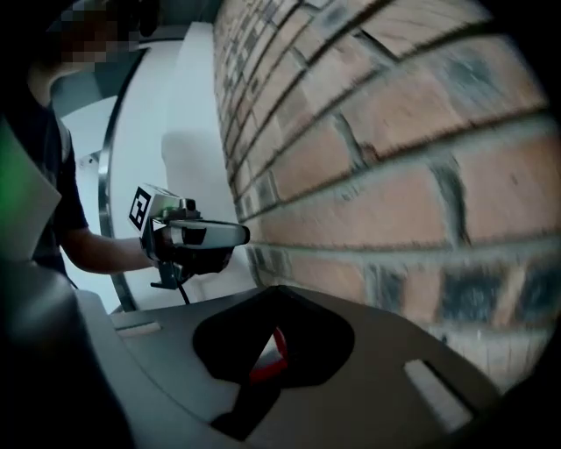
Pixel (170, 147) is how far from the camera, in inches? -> 12.6 inches.
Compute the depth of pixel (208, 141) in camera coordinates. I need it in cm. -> 37.3 centimeters.
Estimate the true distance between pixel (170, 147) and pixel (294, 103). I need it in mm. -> 432 millimeters.
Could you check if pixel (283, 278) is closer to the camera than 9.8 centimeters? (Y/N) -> N.
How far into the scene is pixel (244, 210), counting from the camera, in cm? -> 31.1 centimeters.
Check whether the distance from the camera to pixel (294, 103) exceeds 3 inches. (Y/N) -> Y.
